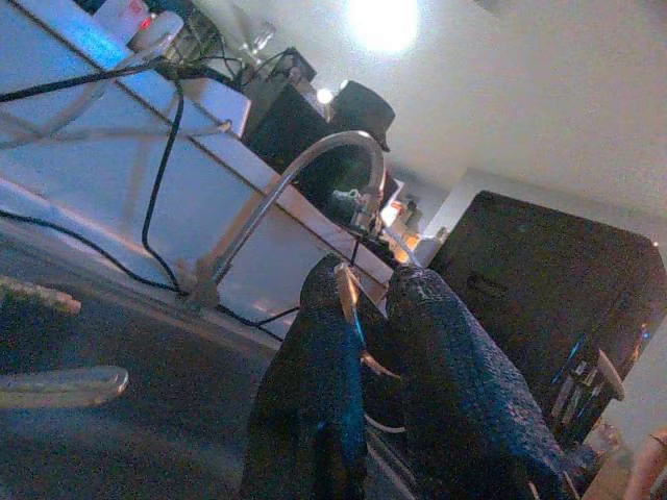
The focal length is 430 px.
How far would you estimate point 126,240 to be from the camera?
534 millimetres

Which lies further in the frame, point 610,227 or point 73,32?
point 610,227

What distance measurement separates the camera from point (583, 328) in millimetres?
549

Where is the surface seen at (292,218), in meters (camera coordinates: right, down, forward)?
(-0.067, -0.050, 0.653)

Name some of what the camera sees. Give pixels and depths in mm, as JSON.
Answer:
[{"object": "tap", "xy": [278, 189], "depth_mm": 571}]

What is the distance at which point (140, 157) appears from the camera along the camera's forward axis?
20.01 inches

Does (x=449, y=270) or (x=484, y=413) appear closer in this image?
(x=484, y=413)

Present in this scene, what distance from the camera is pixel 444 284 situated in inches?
3.42

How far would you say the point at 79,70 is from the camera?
43.3 centimetres

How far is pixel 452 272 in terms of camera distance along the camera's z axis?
2.289 feet

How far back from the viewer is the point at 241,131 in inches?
20.95

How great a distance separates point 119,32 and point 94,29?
0.220ft

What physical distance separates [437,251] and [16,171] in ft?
1.971

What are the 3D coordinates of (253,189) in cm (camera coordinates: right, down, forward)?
(-11.7, -8.8, 59.7)

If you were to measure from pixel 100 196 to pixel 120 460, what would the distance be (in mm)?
309

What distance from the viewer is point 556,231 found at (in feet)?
2.064

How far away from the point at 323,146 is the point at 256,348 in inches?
11.97
